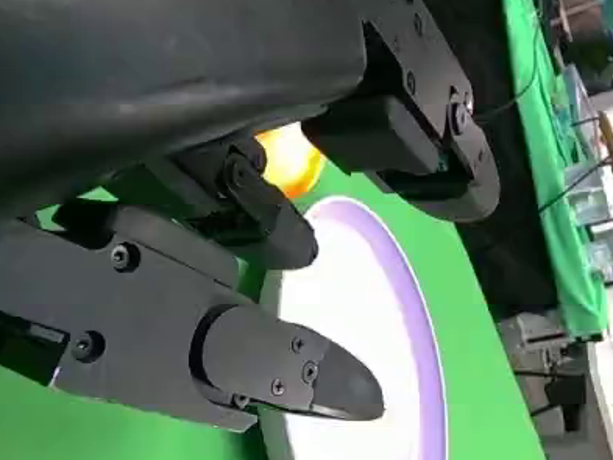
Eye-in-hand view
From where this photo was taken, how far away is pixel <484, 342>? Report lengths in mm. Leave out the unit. 612
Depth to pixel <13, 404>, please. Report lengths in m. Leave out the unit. 0.168
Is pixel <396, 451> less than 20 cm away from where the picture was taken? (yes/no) No.
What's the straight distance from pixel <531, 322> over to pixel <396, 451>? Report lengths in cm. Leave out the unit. 77.4
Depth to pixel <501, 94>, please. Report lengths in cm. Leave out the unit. 89.7
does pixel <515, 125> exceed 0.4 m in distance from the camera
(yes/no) Yes.
